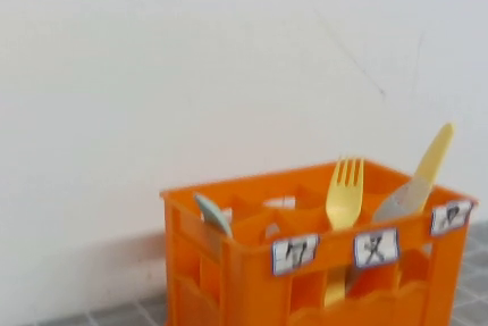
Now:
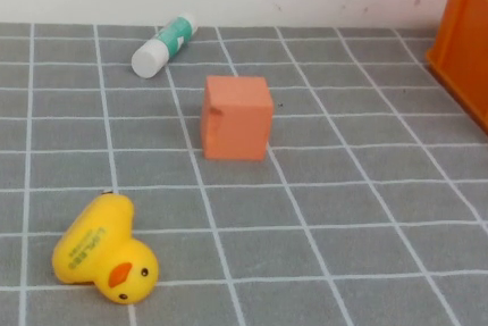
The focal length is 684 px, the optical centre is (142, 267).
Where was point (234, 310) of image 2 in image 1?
out of view
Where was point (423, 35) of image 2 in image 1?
[161, 302]
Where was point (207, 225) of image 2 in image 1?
out of view
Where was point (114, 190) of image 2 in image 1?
out of view
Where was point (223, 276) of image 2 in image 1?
out of view
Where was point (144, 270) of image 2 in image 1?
out of view
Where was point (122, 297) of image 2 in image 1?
out of view
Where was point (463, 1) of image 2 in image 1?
[177, 287]
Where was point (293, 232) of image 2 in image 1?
out of view
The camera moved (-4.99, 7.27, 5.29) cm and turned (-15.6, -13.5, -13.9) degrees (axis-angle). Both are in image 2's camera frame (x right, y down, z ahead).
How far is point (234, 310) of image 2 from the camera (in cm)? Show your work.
In image 1: out of view, so can't triangulate
Depth ≈ 31.6 cm
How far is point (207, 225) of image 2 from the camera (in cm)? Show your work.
In image 1: out of view, so can't triangulate
Depth ≈ 36.4 cm
